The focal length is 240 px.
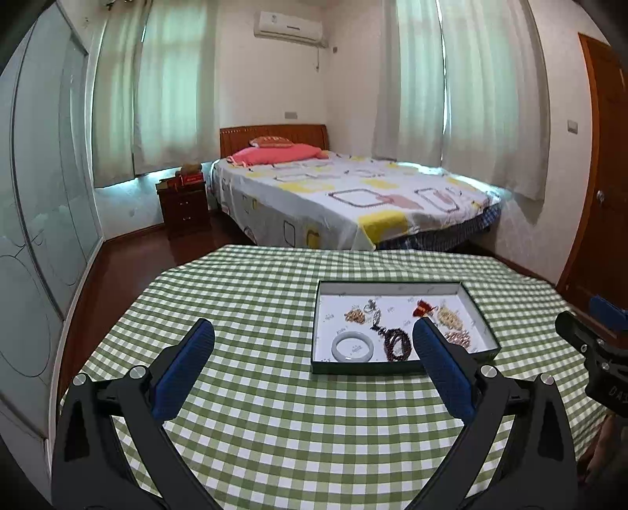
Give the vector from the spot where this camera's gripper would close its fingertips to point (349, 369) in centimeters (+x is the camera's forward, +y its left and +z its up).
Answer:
(19.2, -5.2, -13.5)

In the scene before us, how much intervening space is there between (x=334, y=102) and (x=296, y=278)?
281.3cm

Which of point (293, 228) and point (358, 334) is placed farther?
point (293, 228)

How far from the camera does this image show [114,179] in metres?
1.609

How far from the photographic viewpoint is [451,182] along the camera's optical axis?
1.477 m

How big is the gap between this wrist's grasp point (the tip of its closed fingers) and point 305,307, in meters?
0.357

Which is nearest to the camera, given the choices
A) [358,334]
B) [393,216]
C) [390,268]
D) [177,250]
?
[358,334]

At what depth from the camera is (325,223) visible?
833 millimetres

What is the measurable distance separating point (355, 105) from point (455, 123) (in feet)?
4.210

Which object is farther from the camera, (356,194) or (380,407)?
(356,194)

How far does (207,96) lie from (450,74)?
2.194m

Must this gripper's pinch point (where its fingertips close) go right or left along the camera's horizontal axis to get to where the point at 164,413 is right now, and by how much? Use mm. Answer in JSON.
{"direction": "left", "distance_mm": 52}

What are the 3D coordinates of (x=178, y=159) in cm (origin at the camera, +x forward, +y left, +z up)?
(197.8, 133.0, 92.3)

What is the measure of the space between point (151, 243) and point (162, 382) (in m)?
2.366

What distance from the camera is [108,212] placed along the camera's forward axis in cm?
175.9

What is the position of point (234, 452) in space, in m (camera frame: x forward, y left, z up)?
(0.213, 0.100, -0.251)

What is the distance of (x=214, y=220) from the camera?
2.364 m

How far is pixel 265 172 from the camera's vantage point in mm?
1612

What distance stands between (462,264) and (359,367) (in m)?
0.531

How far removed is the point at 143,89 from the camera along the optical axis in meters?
1.414

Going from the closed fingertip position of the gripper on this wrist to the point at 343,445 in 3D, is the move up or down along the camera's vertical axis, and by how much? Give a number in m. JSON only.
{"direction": "down", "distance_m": 0.207}

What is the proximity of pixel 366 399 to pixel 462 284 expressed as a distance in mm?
348

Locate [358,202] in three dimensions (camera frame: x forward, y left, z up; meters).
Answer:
(0.894, -0.166, 0.193)

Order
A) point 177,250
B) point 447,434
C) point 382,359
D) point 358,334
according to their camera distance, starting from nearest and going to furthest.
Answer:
point 447,434 → point 382,359 → point 358,334 → point 177,250

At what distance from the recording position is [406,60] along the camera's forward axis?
151.9cm

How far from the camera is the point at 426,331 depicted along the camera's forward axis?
0.319ft

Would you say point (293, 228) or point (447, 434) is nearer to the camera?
point (447, 434)
